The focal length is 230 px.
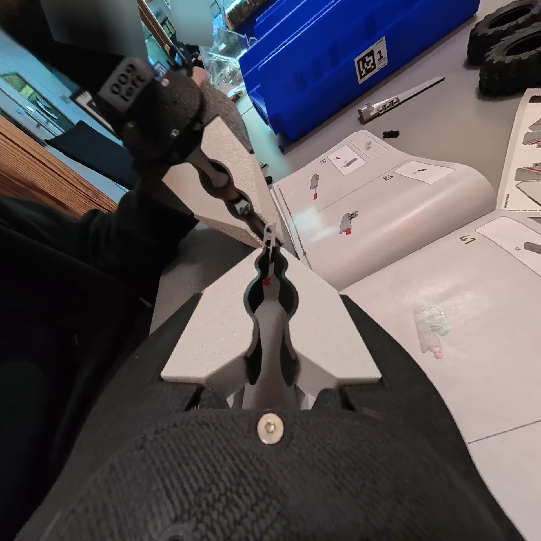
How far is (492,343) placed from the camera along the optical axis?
0.367 feet

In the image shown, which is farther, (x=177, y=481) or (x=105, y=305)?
(x=105, y=305)

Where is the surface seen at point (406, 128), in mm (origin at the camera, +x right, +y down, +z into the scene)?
(141, -148, 235)

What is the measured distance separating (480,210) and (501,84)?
0.14 meters

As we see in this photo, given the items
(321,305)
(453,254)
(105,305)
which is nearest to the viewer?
(321,305)

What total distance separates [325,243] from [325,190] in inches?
3.67

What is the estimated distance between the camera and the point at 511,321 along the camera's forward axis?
0.369 feet

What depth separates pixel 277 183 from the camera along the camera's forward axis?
0.30 metres

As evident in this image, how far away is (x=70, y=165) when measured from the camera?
2753 mm

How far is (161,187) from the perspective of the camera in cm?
17.2

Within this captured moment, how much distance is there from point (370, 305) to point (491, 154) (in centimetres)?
14.9

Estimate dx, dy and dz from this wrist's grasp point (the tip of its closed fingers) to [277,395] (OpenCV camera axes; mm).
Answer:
(5, 99, 1)

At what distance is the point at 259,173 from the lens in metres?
0.16

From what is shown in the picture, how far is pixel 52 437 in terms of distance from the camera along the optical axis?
0.21 metres

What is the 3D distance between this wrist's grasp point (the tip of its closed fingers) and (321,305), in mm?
73

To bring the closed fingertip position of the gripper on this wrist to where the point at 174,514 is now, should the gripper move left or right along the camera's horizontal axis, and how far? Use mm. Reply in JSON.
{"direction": "left", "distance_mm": 16}

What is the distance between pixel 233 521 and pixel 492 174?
232 mm

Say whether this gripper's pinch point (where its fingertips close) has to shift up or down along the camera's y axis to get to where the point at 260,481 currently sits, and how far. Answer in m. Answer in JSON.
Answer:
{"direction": "down", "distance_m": 0.054}

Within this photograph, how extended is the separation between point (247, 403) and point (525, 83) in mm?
327

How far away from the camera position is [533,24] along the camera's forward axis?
18.4 cm

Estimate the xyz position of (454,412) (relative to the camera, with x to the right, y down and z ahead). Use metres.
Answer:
(0.086, 0.066, 0.106)

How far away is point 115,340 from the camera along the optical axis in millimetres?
280

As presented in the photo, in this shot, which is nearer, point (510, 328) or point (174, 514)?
point (174, 514)

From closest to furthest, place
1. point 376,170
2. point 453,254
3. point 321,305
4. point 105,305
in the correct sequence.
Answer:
1. point 321,305
2. point 453,254
3. point 376,170
4. point 105,305

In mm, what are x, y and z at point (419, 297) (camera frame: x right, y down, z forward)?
(91, 17, 139)

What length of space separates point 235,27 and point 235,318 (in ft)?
5.07
